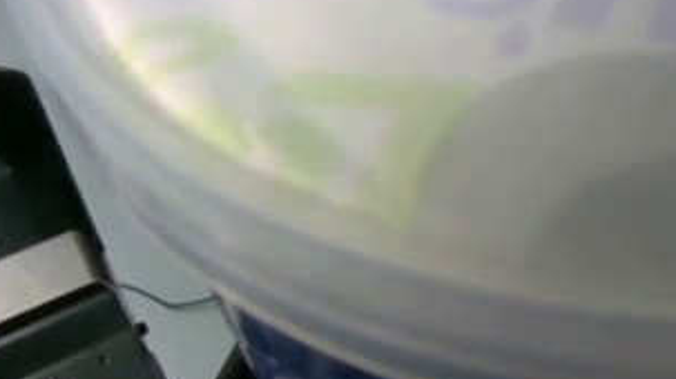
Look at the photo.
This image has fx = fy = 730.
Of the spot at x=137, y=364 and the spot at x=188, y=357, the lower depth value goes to the spot at x=137, y=364.
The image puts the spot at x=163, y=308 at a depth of 1.41 m.
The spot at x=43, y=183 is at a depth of 0.55 m.
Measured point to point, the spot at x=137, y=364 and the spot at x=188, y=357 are 0.89 m apart.
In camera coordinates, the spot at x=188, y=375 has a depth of 1.32 m.
